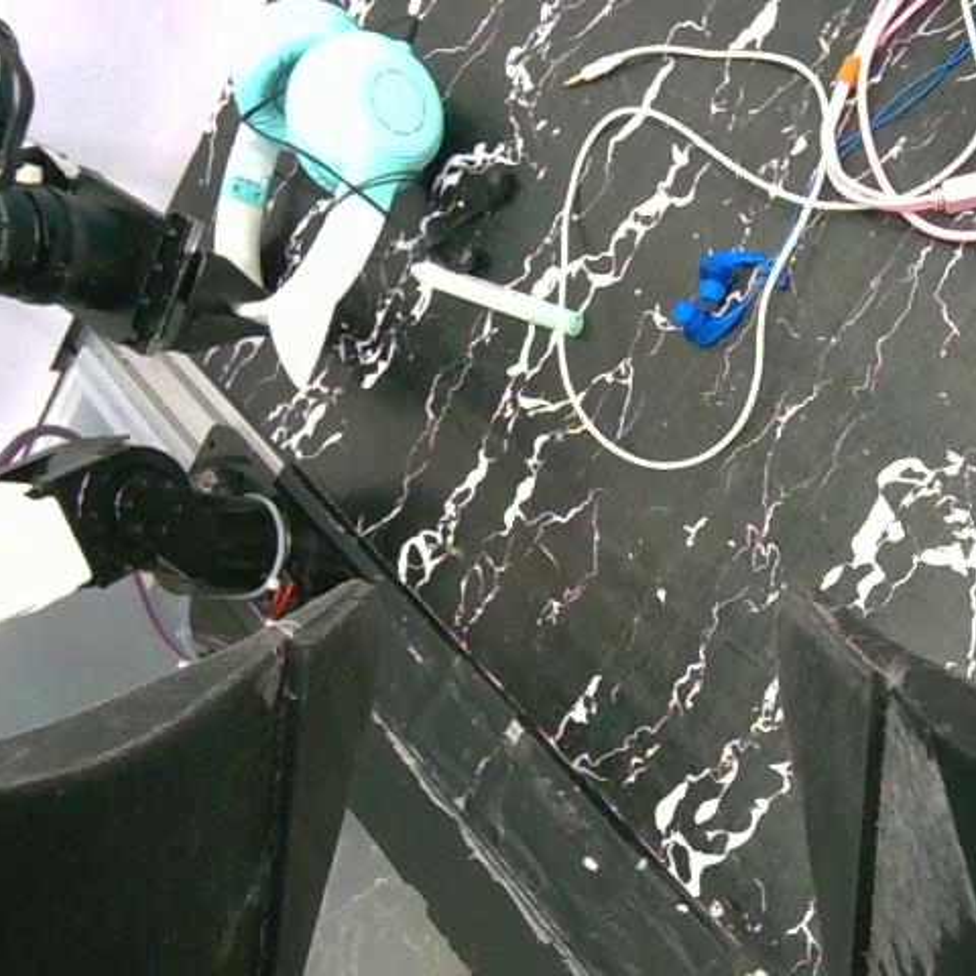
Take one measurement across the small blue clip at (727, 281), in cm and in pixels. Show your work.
Actual size ≈ 4.9 cm
Opposite edges: (691, 339), (747, 250)
Size in pixels = sqrt((747 - 691)^2 + (339 - 250)^2) = 105 px
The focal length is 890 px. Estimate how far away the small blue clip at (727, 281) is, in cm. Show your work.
Distance from the camera = focal length * actual size / size in pixels = 890 * 4.9 / 105 = 41.5 cm
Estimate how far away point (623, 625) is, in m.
0.430
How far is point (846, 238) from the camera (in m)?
0.392
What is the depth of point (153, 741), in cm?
7.9
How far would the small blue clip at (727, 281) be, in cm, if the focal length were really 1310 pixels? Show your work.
Distance from the camera = focal length * actual size / size in pixels = 1310 * 4.9 / 105 = 61.1 cm
